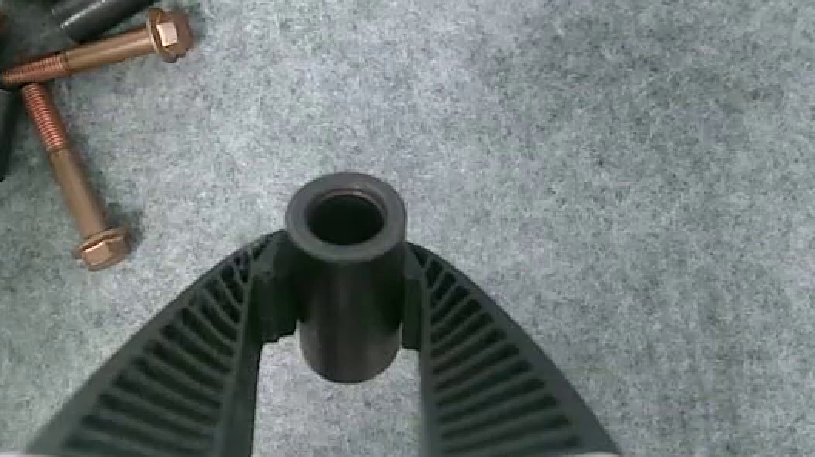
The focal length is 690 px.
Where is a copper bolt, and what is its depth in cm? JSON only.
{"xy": [102, 248], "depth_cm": 24.4}
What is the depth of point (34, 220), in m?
0.264
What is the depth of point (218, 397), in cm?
8.9
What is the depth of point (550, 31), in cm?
25.1
